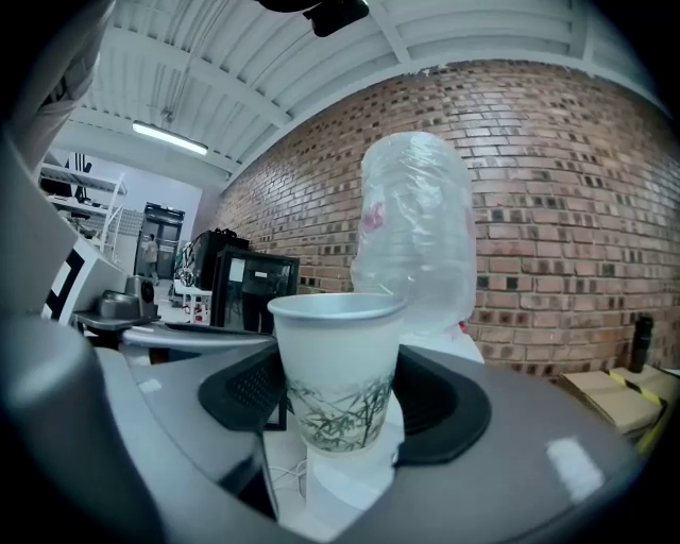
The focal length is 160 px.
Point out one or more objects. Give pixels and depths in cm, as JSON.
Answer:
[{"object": "upright paper cup", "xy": [338, 367], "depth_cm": 5.2}]

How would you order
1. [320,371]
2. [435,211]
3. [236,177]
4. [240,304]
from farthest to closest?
[236,177] > [240,304] > [435,211] > [320,371]

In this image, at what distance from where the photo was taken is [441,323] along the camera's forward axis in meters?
0.238

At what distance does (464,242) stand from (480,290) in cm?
35.3

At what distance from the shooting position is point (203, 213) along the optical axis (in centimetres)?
356.0

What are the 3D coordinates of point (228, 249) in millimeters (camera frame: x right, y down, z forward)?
(-520, -94, 658)

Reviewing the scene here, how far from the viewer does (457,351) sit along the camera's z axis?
20.7cm

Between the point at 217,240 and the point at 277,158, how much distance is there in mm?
985

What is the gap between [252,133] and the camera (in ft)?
5.733

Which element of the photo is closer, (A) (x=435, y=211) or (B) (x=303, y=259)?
(A) (x=435, y=211)

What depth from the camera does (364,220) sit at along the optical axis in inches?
12.89

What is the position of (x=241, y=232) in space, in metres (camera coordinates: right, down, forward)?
(-1.095, -0.413, 1.591)

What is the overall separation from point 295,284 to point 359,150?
2.685 feet

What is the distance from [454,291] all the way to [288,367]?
10.47 inches

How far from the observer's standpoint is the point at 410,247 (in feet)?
0.785

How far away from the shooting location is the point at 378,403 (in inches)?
2.38

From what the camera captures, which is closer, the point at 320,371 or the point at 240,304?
the point at 320,371

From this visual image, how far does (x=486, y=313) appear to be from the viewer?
1.357ft
